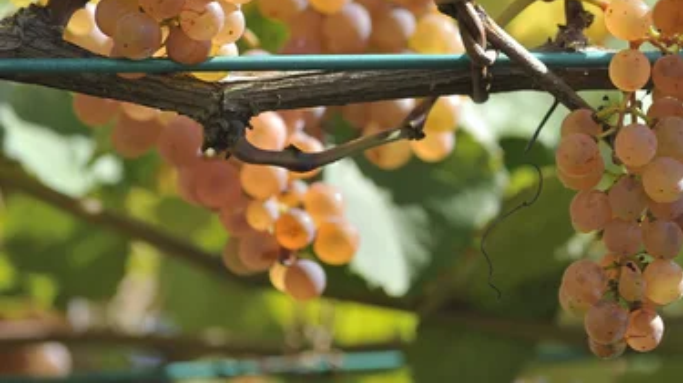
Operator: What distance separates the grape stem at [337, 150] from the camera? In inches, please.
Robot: Roughly 24.6 inches.
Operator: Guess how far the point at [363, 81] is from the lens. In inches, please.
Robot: I'd estimate 24.3 inches.
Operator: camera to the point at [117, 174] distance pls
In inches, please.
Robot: Maybe 35.5 inches.
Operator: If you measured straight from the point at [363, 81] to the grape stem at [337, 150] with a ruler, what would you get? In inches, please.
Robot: Best guess: 0.9 inches.
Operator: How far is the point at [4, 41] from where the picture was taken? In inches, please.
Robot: Around 24.1 inches.
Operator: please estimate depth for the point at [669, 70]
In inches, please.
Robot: Roughly 24.0 inches from the viewpoint.
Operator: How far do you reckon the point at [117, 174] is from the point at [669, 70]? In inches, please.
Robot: My estimate is 14.4 inches.
